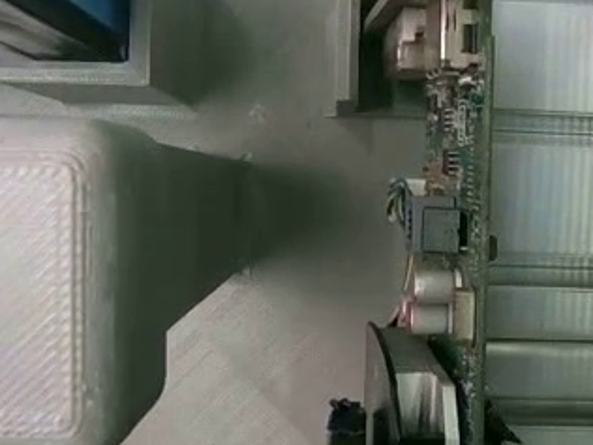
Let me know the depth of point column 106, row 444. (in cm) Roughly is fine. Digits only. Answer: 6
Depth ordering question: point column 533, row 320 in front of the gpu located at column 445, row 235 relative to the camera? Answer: nope
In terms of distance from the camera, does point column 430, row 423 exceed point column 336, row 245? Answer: nope
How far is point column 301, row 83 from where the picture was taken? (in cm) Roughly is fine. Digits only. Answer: 20
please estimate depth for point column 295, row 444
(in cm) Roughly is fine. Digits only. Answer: 21
